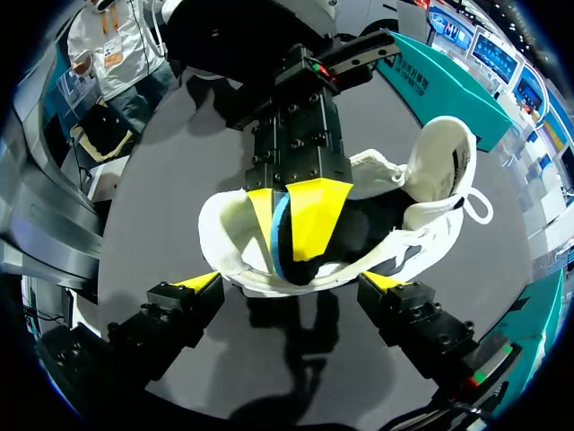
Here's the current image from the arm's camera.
Along the camera's viewing axis, the spot at pixel (270, 116) is 0.105 m out.
The distance between the lens and the spot at pixel (246, 312) is 0.175 m.
The distance of the spot at pixel (242, 318) from the spot at pixel (186, 169) is about 0.221 m.
The camera sees the spot at pixel (294, 123) at a depth of 0.091 m.
